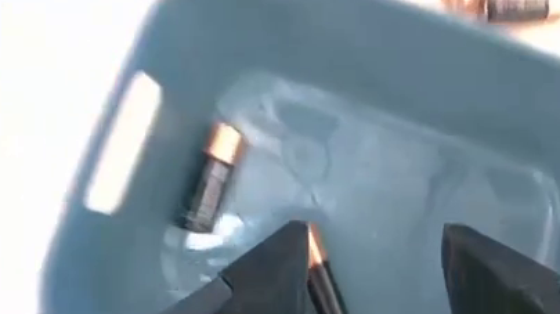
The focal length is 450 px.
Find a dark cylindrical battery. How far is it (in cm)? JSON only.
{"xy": [506, 10], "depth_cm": 24.8}
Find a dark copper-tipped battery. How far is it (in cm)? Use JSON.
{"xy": [199, 205], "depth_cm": 20.5}
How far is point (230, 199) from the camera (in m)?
0.213
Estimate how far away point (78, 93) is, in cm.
21.7
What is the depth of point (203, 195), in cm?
20.5
